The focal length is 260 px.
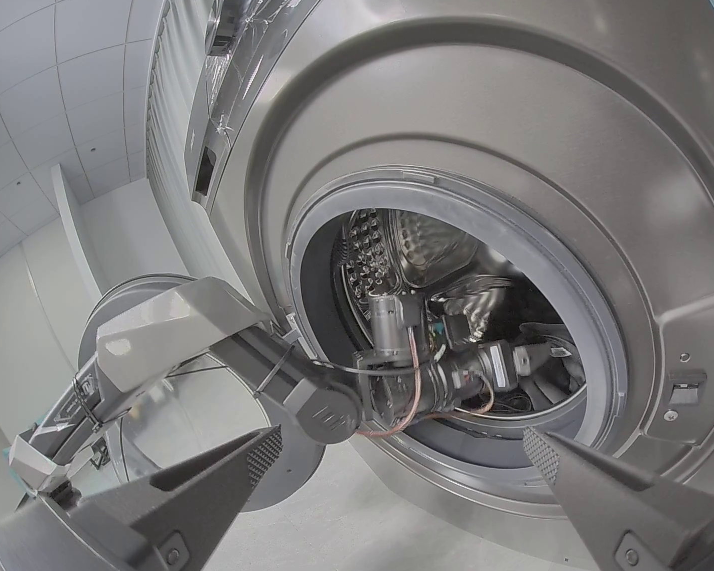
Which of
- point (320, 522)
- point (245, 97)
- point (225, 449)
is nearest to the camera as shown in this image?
point (225, 449)

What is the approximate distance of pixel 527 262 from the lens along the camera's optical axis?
0.102 meters

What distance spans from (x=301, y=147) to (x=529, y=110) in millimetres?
152

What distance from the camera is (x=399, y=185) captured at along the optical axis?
134mm

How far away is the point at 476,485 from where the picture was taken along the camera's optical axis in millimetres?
241

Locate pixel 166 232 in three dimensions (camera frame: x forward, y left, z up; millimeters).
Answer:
(3317, 2741, 766)

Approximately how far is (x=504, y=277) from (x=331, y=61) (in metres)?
0.416

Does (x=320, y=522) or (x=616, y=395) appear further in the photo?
(x=320, y=522)

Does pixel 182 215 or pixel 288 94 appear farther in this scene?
pixel 182 215

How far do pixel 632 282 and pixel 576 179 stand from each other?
0.169 ft

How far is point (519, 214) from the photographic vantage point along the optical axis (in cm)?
9.8

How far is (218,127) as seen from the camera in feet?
0.731

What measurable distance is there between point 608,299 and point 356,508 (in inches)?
28.98

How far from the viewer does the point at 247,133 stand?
19.9cm

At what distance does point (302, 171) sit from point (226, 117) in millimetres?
106

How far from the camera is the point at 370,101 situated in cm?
12.4

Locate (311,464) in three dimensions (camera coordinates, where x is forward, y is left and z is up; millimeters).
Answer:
(379, 83, -295)

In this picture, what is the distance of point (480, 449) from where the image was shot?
0.247 m

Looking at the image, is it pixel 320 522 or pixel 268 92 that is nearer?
pixel 268 92

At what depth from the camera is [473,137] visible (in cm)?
9.9

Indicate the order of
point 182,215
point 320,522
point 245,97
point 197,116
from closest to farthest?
point 245,97 → point 197,116 → point 320,522 → point 182,215

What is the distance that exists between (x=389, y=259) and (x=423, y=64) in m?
0.492

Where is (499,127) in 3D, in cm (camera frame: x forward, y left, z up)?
(8.8, -5.7, 6.7)
